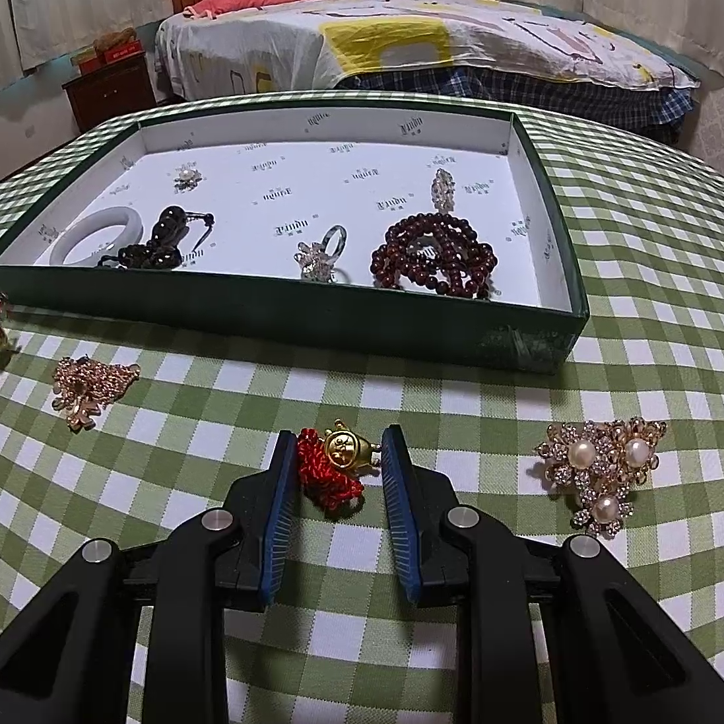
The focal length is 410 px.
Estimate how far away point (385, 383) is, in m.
0.15
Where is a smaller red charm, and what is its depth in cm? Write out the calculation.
Position in the image: (326, 484)
Opposite edges: (297, 445), (347, 503)
Size in the image = sqrt((347 - 297)^2 + (503 - 445)^2) = 77 px
True size ≈ 2.4 cm
Depth = focal length * true size / size in the image = 410 * 2.4 / 77 = 12.8 cm
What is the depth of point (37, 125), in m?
1.65
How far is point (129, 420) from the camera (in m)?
0.14
